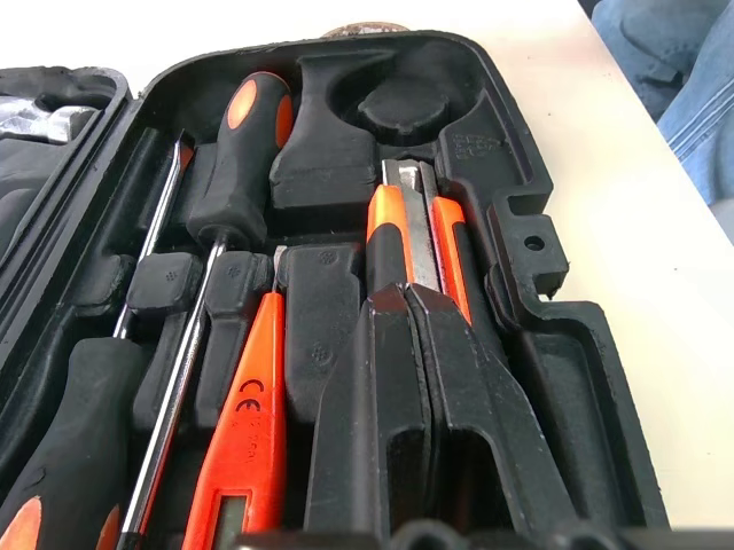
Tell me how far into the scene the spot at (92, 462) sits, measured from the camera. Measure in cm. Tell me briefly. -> It's about 9.7 centimeters away.
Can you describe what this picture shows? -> A black gripper reaches over an open black case holding orange and black hand tools on a pale table, with someone's blue jeans visible at the top right.
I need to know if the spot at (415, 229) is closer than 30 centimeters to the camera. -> yes
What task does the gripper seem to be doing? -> Picking up or placing a tool
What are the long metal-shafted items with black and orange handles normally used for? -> Turning screws
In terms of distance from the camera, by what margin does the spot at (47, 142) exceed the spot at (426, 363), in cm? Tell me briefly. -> 11.5 centimeters behind.
